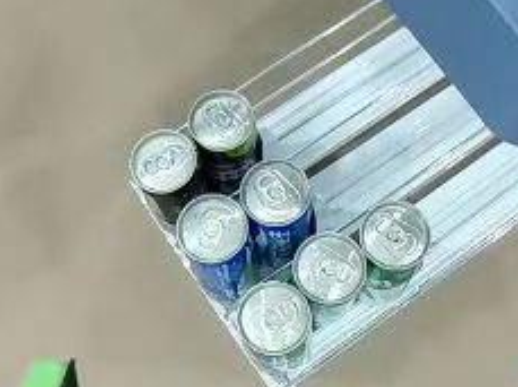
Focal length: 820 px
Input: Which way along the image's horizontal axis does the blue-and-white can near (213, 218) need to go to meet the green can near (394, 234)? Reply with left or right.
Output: right
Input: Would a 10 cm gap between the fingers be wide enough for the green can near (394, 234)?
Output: Yes
